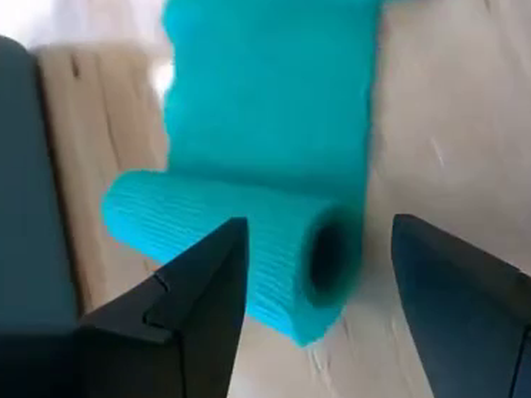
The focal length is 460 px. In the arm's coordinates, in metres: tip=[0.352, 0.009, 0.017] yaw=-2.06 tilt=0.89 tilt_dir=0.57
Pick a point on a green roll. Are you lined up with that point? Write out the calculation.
Green roll: at (166, 207)
Spot straight below the gripper: (391, 226)
Offset right in the image ~ -0.072 m
Offset up in the image ~ 0.004 m
Image right, in the arm's axes = (cos(yaw), sin(yaw)) = (cos(-2.06), sin(-2.06)) = (-0.470, -0.883)
Image up, in the arm's axes = (-sin(yaw), cos(yaw)) = (0.883, -0.470)
Move = offset right * image right + offset up * image up = -0.072 * (-0.470, -0.883) + 0.004 * (0.883, -0.470) = (0.037, 0.062) m
New position = tip + move = (0.352, 0.009) + (0.037, 0.062) = (0.389, 0.071) m
Distance to move = sqrt(0.037**2 + 0.062**2) = 0.072 m
Lined up (within 0.02 m)? 0.072 >= 0.02, so no
